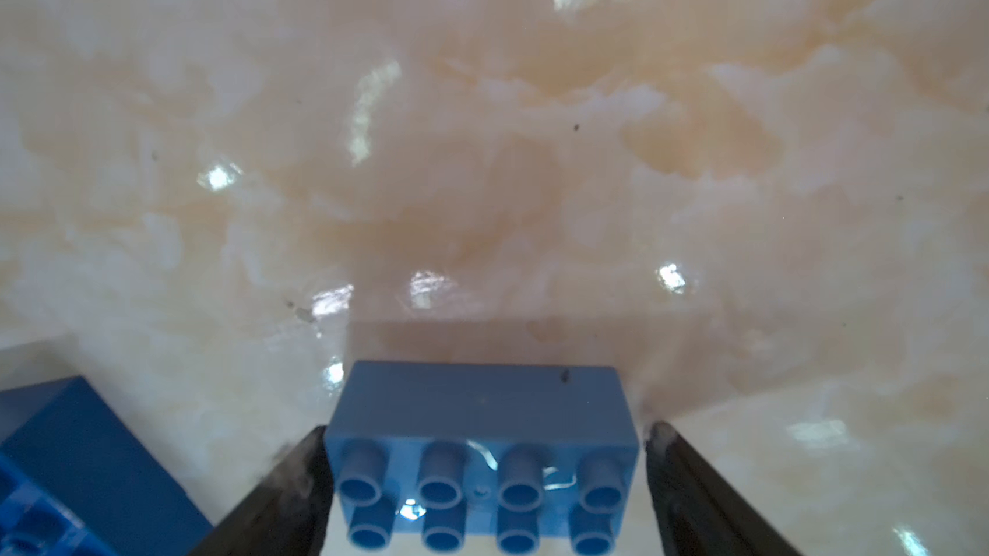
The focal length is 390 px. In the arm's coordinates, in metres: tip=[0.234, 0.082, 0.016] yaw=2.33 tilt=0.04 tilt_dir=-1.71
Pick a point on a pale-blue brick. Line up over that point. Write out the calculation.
Pale-blue brick: at (479, 403)
Where the gripper would land: (488, 450)
Offset right in the image ≈ -0.001 m
Offset up in the image ≈ 0.019 m
Image right, in the arm's axes = (cos(yaw), sin(yaw)) = (cos(2.33), sin(2.33)) = (-0.688, 0.725)
Image up, in the arm's axes = (-sin(yaw), cos(yaw)) = (-0.725, -0.688)
Move = offset right × image right + offset up × image up = -0.001 × (-0.688, 0.725) + 0.019 × (-0.725, -0.688) = (-0.013, -0.014) m
Goal = tip + move = (0.234, 0.082) + (-0.013, -0.014) = (0.221, 0.068) m
Distance to move = √((-0.013)² + (-0.014)²) = 0.019 m
Lined up already (within 0.02 m)? 0.019 < 0.02, so yes
